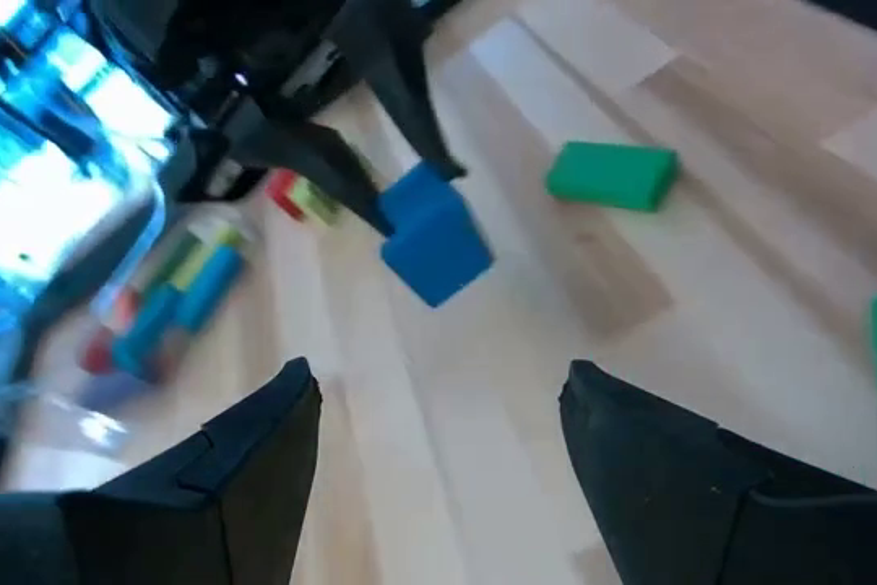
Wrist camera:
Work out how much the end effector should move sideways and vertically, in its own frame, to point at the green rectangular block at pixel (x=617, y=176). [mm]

right by 105, up by 23

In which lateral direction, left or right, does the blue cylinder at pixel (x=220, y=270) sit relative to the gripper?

left

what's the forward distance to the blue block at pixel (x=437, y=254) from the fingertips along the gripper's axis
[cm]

10.0

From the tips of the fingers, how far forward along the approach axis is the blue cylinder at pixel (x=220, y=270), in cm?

32.3

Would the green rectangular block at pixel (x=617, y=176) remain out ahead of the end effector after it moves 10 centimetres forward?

yes

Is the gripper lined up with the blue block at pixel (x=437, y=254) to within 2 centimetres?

yes

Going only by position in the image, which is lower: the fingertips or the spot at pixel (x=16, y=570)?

the spot at pixel (x=16, y=570)

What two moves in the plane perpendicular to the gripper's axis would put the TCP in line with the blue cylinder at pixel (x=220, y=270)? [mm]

left by 153, down by 73

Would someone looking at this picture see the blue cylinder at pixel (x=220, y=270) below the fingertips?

no

